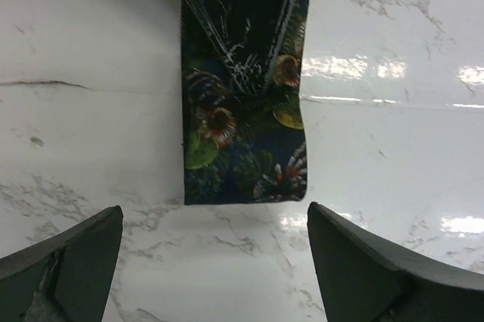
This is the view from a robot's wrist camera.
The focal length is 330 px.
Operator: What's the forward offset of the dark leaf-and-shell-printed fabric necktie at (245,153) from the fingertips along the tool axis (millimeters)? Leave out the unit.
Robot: 18
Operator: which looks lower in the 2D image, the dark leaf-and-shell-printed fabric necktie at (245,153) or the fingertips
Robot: the fingertips
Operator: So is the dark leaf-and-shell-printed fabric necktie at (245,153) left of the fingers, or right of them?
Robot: right
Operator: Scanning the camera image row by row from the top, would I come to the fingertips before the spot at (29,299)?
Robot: yes
